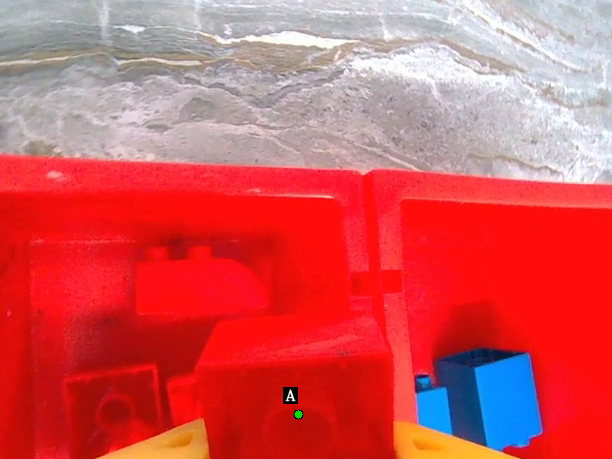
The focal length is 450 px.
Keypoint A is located 0.02 meters from the end effector's fingertips.
